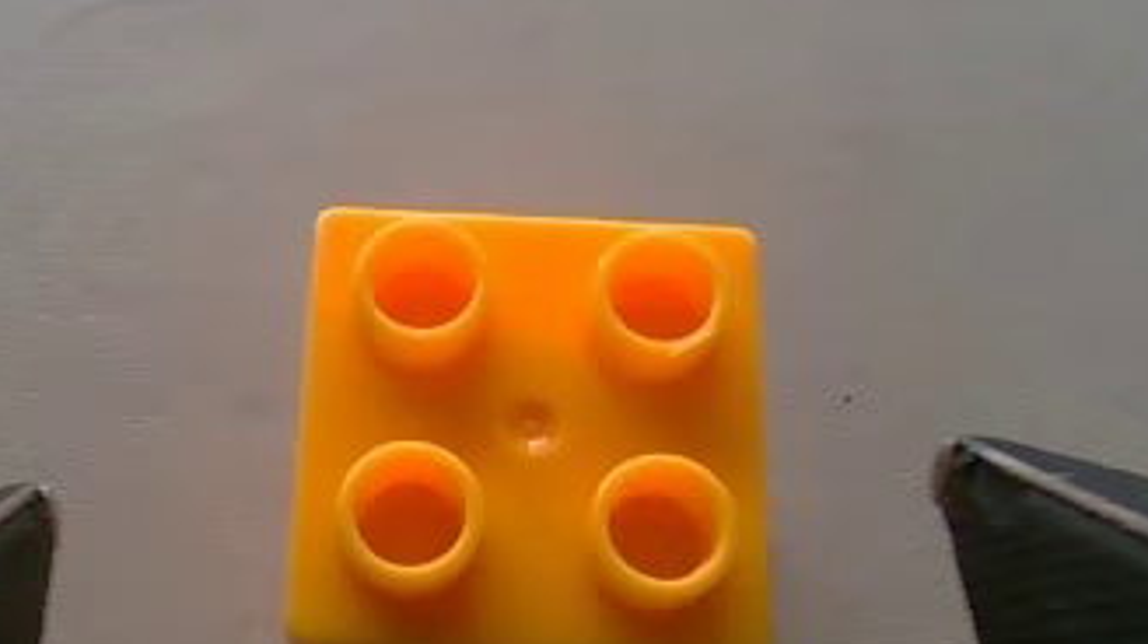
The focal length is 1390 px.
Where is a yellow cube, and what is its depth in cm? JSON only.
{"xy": [533, 467], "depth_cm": 9.7}
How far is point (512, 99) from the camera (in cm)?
15.2
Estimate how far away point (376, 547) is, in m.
0.096
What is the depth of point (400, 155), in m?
0.149
